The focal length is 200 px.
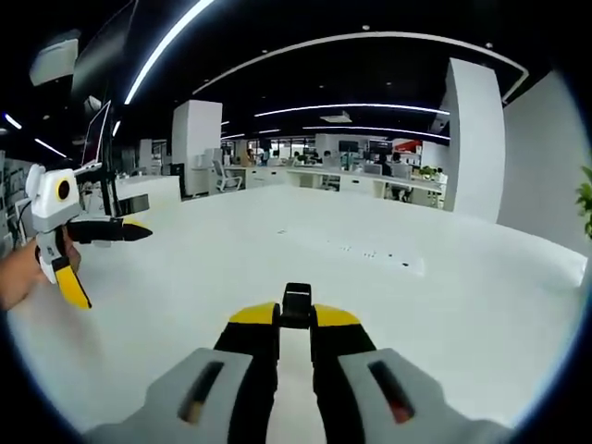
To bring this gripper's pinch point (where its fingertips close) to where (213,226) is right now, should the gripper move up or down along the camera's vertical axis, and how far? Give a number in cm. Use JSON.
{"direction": "up", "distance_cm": 4.1}

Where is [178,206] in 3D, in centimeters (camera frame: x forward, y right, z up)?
(57.6, -40.0, 4.5)

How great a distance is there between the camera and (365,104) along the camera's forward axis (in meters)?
3.83

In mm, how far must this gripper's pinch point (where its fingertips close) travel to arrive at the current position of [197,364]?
94

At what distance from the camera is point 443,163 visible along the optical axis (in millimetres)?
3977

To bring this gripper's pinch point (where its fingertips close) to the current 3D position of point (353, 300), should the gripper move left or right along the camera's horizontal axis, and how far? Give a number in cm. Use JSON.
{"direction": "right", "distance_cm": 5.2}

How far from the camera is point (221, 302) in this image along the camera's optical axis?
179 millimetres

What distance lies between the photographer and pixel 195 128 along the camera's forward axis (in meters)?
3.87

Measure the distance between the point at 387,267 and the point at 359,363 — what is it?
23.1 centimetres

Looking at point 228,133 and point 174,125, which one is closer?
point 174,125

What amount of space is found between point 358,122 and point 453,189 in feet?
11.87

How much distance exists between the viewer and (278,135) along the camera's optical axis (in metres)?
4.96

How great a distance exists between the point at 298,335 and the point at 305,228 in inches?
10.74

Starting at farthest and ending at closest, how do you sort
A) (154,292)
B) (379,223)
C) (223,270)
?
(379,223) > (223,270) > (154,292)

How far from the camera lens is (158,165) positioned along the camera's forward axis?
444.3 centimetres

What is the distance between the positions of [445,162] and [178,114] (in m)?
7.26

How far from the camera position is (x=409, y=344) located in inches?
4.74

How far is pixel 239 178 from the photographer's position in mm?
3204

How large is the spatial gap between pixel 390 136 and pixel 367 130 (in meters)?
0.69

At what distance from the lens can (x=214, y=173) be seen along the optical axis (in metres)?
3.46

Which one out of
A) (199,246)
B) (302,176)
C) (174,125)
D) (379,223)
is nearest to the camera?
(199,246)

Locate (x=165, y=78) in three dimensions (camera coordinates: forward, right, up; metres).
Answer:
(2.347, -2.570, 2.796)

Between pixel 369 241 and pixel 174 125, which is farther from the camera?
pixel 174 125

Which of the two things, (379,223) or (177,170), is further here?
(177,170)

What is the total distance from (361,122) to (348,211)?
5380 mm

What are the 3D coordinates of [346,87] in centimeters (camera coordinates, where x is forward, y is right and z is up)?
(336.4, 110.7, 287.5)

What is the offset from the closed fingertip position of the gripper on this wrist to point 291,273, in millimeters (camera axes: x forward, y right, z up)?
(113, -16, -13)
